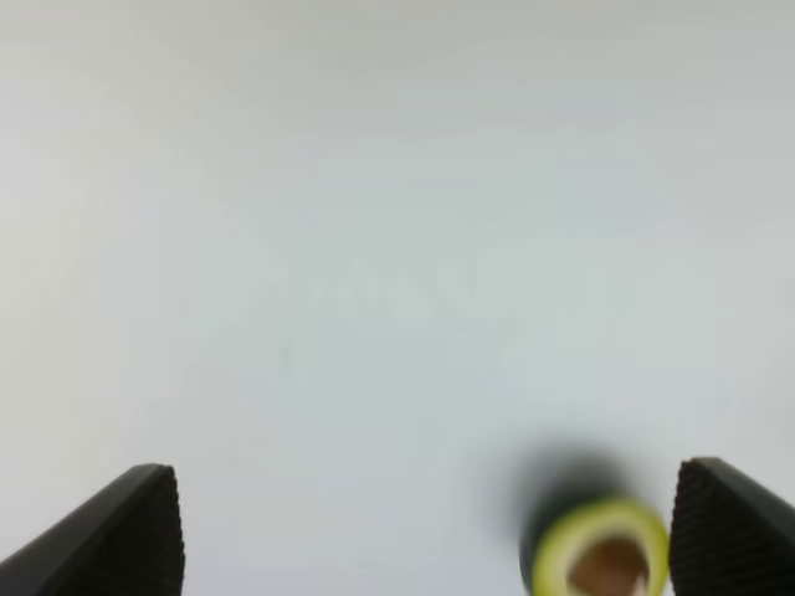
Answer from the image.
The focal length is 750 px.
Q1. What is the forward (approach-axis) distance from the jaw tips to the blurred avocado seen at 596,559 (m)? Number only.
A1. 0.132

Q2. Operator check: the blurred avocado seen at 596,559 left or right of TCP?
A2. right

